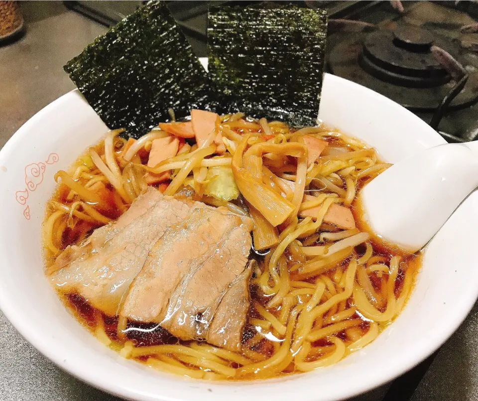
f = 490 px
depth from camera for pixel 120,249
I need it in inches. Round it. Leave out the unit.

9

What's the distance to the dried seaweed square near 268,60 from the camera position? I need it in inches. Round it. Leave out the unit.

12

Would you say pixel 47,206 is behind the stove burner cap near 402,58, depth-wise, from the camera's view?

no

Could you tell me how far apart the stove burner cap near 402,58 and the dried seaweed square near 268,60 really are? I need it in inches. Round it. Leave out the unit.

4

